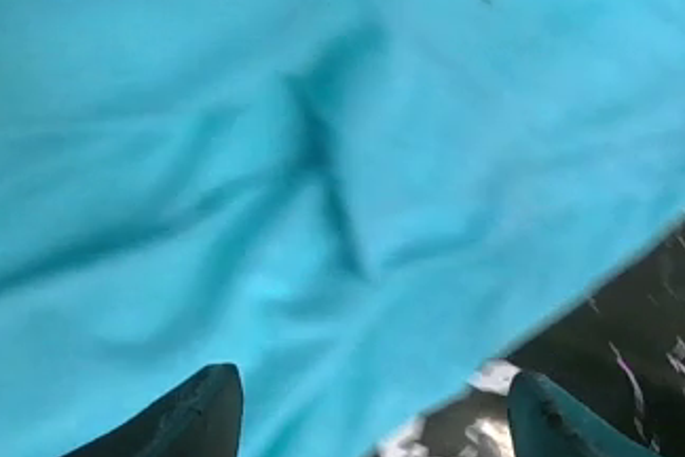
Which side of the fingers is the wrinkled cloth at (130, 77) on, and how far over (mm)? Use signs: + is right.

-63

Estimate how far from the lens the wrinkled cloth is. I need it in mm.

207

